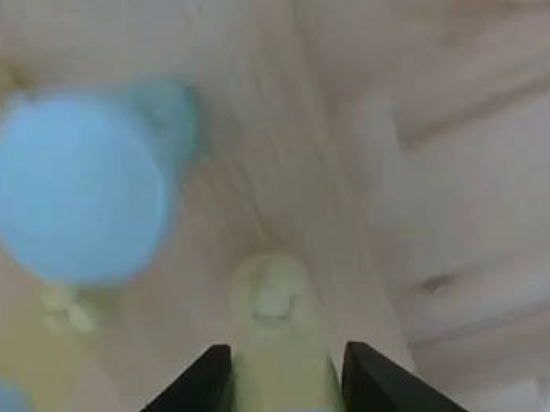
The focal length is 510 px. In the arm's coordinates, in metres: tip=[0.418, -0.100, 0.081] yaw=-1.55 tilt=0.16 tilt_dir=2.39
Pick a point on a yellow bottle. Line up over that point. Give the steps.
Yellow bottle: at (277, 348)
Spot straight below the gripper: (284, 363)
Error right in the picture ≈ -0.001 m
Error up in the picture ≈ 0.009 m
Picture right, in the arm's axes = (cos(yaw), sin(yaw)) = (cos(-1.55), sin(-1.55)) = (0.021, -1.000)
Picture up, in the arm's axes = (-sin(yaw), cos(yaw)) = (1.000, 0.021)
Move = error right * picture right + error up * picture up = -0.001 * (0.021, -1.000) + 0.009 * (1.000, 0.021) = (0.009, 0.001) m
New position = tip + move = (0.418, -0.100) + (0.009, 0.001) = (0.427, -0.099) m
Distance to move = sqrt(0.009^2 + 0.001^2) = 0.009 m
Lined up before the move (within 0.02 m)? 0.009 < 0.02, so yes
